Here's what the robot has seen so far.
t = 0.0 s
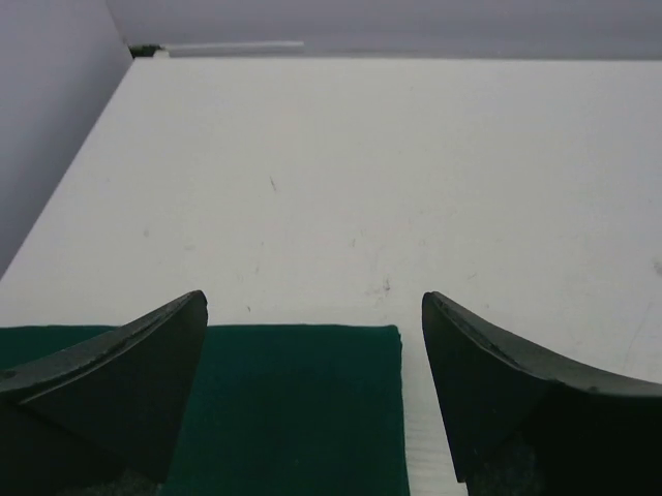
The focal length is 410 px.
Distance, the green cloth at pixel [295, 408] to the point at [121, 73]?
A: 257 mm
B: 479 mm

B

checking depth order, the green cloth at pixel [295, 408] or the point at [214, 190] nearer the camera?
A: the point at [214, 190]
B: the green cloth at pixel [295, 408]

B

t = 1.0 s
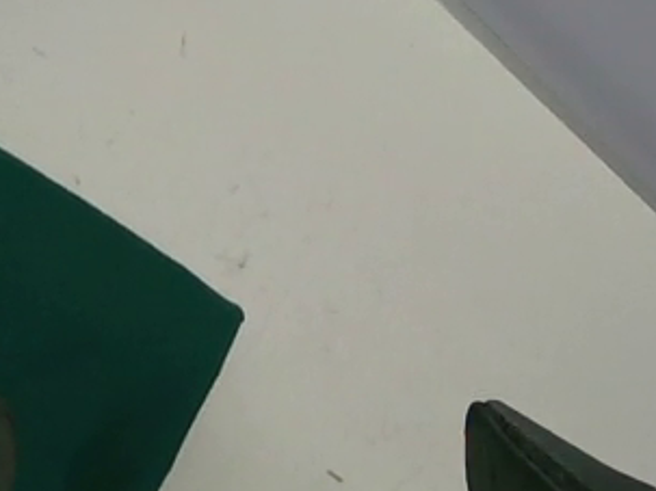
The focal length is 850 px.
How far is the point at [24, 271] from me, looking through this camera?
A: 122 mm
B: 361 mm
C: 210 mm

B

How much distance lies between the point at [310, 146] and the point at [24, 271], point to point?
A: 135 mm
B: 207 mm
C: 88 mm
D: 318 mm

B

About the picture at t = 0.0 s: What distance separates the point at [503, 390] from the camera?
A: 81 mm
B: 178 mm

A

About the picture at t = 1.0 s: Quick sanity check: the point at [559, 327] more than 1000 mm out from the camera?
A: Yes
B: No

B

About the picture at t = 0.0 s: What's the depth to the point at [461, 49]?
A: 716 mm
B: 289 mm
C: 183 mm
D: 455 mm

D

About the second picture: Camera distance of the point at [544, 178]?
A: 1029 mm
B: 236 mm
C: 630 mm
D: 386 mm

C

